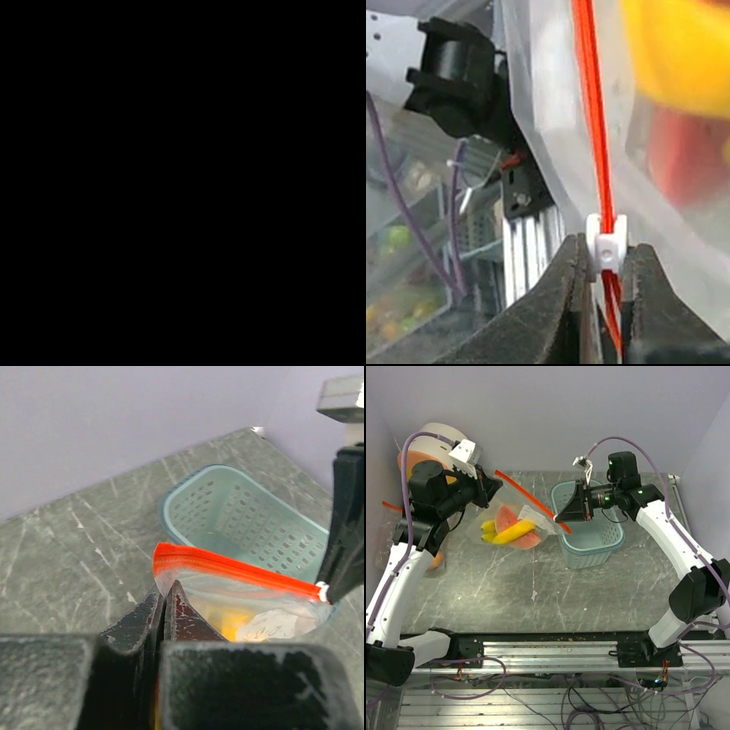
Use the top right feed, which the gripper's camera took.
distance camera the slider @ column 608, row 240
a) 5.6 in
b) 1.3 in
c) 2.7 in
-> a
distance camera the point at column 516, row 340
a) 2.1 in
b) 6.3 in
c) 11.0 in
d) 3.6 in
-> d
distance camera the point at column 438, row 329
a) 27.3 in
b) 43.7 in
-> a
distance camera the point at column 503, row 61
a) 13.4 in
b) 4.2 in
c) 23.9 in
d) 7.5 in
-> c
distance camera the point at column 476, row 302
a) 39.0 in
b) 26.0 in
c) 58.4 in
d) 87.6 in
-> b
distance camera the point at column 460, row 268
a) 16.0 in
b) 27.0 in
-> b
